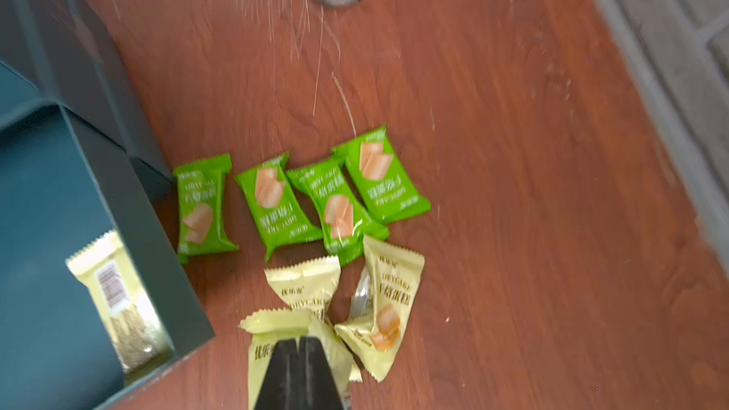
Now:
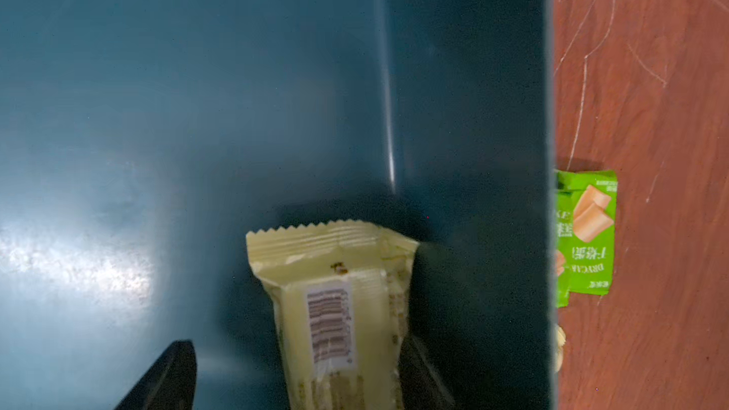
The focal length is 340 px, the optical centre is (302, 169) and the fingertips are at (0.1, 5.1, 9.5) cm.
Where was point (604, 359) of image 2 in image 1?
[474, 257]
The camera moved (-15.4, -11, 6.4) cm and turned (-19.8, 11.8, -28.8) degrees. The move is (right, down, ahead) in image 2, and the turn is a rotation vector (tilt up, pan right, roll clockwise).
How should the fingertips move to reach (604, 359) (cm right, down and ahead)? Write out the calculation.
Match in image 1: (474, 257)
Lens distortion: small
Corrected for the turn = (474, 257) rotated by (19.8, -11.8, 28.8) degrees = (361, 187)
Parallax in x = 361 - 604 = -243 px
Pixels from centre = 361 - 302 = 59 px
Depth = (focal length × move right - pixels from centre × move ahead) / parallax = (340 × (-15.4) - 59 × 6.4) / (-243) = (-5236 - 377.6) / (-243) = -5613.6 / (-243) = 23.1 cm
Right of the camera ≈ 20.6 cm
Down from the camera ≈ 12.1 cm
From the fingertips = (right, down, depth) - fingertips = (20.6, 12.1, 23.1) - (0.1, 5.1, 9.5) = (20.5, 7.0, 13.6) cm
Would closing now pinch that exact spot? no
